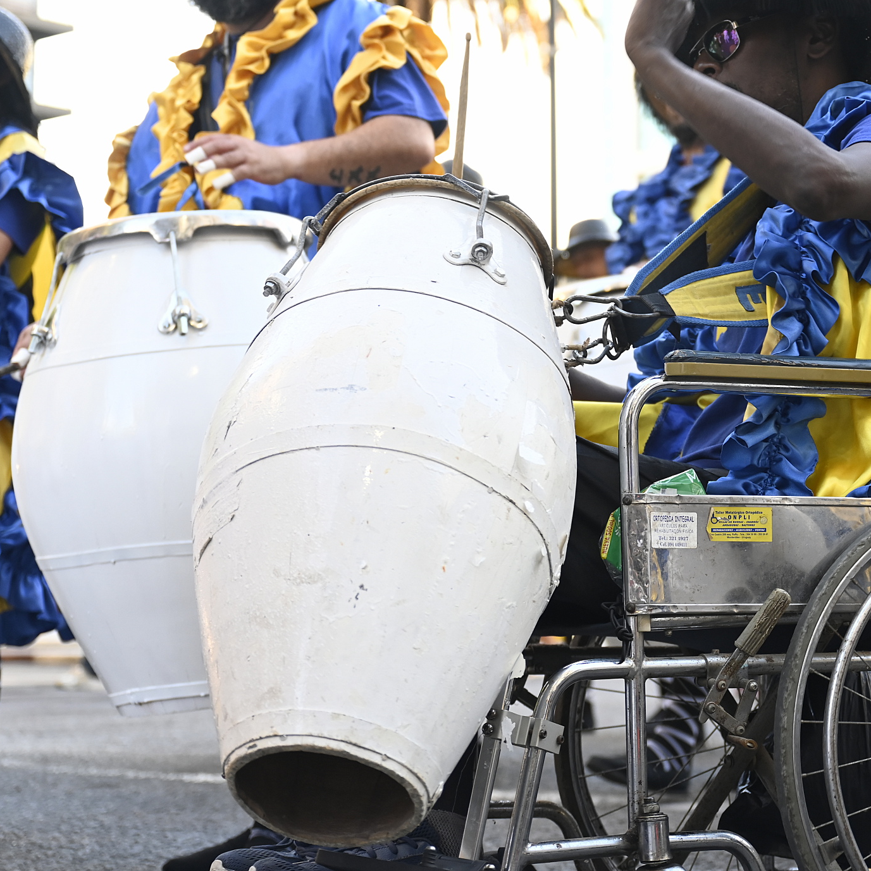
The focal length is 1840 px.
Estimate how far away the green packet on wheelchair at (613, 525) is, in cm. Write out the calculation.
Opposite edges: (602, 558), (695, 468)
Actual size ≈ 19.3 cm
Size in the image = √((695 − 602)² + (558 − 468)²) = 129 px
Depth = focal length × actual size ÷ size in the image = 1840 × 19.3 ÷ 129 = 275.3 cm
